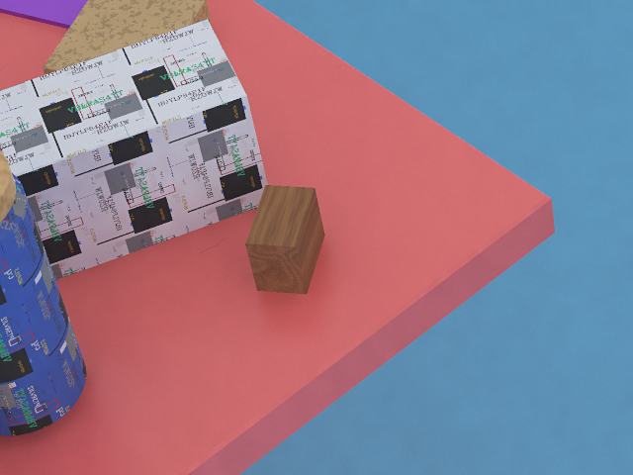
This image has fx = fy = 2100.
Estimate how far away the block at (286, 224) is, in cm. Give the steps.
Real span ≈ 5.5 cm
Edges: (281, 292), (289, 186)
Span in the image = √((289 − 281)² + (292 − 186)²) = 106 px
Depth = focal length × real span / span in the image = 2100 × 5.5 / 106 = 109.0 cm
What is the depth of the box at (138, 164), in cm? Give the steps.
Real span ≈ 10.4 cm
Edges: (100, 56), (166, 240)
Span in the image = √((166 − 100)² + (240 − 56)²) = 195 px
Depth = focal length × real span / span in the image = 2100 × 10.4 / 195 = 112.0 cm
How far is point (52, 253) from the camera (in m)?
1.107
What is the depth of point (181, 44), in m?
1.115
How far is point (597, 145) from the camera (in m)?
2.015
